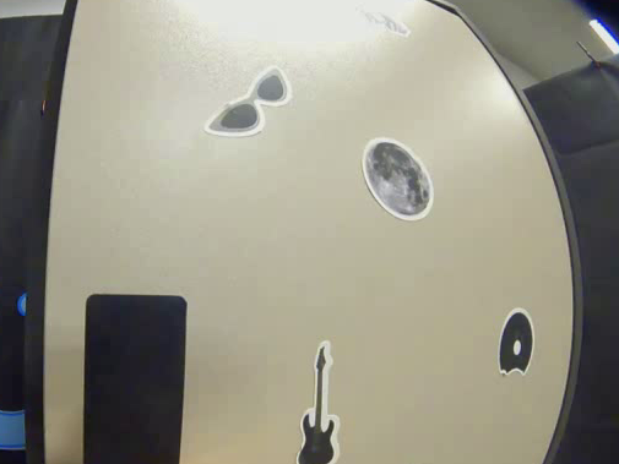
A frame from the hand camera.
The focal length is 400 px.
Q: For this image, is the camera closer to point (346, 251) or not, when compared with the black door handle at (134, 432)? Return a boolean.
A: false
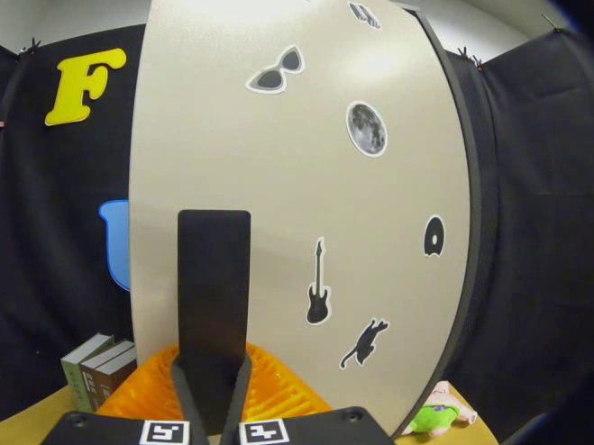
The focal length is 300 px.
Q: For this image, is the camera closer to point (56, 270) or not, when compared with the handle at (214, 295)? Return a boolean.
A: false
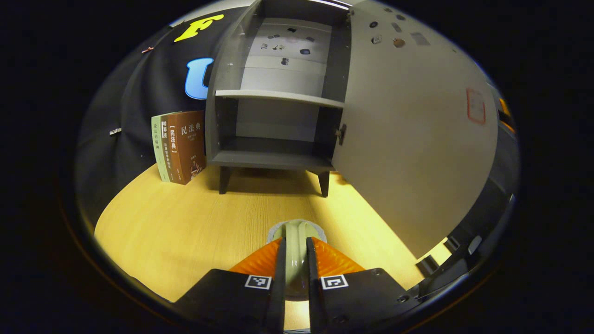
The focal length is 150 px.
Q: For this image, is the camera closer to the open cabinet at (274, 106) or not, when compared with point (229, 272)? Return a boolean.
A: false
